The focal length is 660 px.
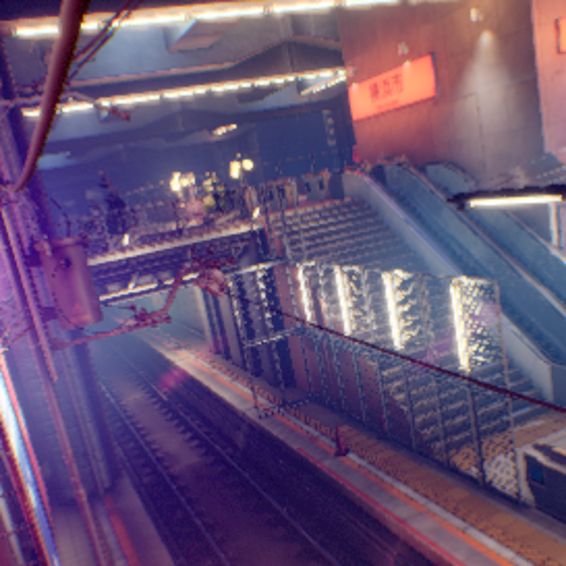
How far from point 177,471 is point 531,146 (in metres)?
16.2

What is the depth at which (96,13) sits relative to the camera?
60.3ft

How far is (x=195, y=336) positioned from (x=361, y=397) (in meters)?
19.4

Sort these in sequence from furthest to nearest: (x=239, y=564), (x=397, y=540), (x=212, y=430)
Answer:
1. (x=212, y=430)
2. (x=239, y=564)
3. (x=397, y=540)

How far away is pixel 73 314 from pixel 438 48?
19.4 m

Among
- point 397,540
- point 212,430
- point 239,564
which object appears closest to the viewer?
point 397,540

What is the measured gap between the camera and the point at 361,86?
3126 cm

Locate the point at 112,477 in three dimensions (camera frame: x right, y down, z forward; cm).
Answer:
(-486, 569, 1875)

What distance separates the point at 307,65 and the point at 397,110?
8611 mm

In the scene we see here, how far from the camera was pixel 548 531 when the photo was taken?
1229cm

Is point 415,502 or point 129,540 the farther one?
point 129,540

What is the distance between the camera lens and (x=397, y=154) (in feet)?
99.0

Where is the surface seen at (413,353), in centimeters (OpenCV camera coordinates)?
(382, 214, 1896)

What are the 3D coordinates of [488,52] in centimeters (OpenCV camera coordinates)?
(715, -778, 2369)

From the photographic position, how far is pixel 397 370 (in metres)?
18.3

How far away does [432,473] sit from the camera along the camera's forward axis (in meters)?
15.6

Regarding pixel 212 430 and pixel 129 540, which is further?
pixel 212 430

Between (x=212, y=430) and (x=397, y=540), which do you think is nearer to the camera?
(x=397, y=540)

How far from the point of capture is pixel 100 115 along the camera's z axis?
5090 cm

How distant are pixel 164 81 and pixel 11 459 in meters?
26.8

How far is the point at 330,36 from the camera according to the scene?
114 ft

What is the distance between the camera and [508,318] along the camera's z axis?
63.1 feet

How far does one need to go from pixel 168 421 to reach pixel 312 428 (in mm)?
9167
